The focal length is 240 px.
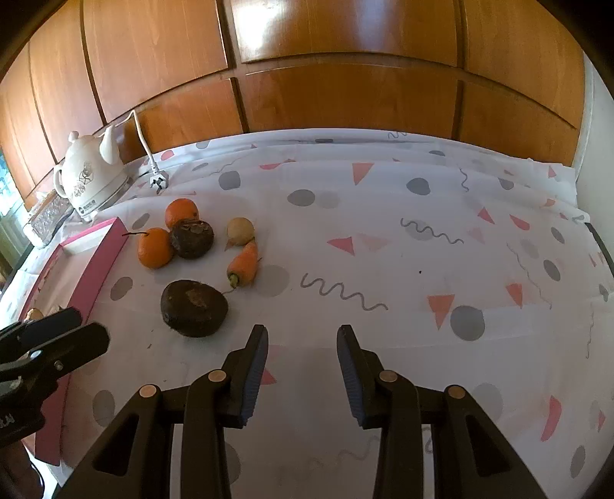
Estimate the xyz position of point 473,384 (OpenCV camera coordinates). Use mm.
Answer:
(109, 74, 107)

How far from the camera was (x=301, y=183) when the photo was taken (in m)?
0.264

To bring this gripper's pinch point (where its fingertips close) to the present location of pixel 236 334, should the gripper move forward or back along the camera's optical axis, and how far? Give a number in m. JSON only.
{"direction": "forward", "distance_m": 0.024}

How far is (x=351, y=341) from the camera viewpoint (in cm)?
10.1

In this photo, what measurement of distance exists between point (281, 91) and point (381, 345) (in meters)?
0.398

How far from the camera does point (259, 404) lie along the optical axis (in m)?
0.120

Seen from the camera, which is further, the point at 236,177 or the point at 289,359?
the point at 236,177

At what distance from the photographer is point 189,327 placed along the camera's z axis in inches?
5.31

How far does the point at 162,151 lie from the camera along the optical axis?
38.0 centimetres

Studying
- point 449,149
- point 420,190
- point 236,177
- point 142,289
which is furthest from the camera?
point 449,149

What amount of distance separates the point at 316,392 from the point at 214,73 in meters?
0.480

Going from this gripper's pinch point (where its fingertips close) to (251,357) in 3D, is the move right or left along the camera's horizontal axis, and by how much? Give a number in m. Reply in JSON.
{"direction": "left", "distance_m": 0.021}

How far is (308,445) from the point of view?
0.332 ft

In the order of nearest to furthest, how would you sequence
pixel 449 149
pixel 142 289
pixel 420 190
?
pixel 142 289, pixel 420 190, pixel 449 149

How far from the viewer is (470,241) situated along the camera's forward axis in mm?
188

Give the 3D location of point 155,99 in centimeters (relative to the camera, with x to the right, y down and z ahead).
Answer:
(-30.0, -34.4, 32.0)

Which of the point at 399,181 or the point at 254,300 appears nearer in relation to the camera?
the point at 254,300

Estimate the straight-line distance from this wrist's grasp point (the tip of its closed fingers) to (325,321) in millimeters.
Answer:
29

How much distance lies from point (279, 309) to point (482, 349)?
0.149 m

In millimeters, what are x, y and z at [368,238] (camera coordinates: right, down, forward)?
(59, -26, 203)

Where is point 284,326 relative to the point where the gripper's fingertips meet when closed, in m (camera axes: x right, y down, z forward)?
(-0.013, 0.003, 0.026)

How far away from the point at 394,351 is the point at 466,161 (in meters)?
0.339

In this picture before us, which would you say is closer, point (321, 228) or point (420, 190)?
point (321, 228)

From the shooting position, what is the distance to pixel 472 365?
0.116 metres

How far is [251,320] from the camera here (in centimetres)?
16.0

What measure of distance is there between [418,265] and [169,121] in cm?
50.7

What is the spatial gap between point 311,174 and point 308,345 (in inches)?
7.67
